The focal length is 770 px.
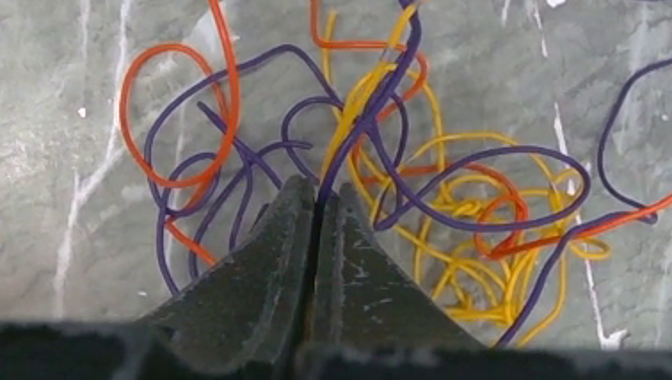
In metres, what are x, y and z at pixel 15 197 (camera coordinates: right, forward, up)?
(-0.095, 0.231, -0.002)

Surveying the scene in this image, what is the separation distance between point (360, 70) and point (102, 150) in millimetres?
85

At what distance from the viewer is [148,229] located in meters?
0.239

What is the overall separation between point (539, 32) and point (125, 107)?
0.469 feet

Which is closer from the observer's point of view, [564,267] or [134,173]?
[134,173]

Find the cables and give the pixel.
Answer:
[388, 29]

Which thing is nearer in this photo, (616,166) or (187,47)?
(187,47)

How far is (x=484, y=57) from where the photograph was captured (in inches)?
10.29

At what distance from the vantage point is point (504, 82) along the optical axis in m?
0.263

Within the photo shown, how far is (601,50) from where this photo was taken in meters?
0.271

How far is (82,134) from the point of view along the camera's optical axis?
23.4cm

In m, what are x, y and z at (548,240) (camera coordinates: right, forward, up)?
(0.074, 0.269, -0.017)

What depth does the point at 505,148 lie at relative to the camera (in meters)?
0.264

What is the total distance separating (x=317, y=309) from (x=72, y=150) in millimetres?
167

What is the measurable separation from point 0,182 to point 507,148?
0.162 m

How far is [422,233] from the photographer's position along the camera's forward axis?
259mm

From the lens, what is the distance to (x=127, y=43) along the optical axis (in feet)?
0.773

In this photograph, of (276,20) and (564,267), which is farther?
(564,267)
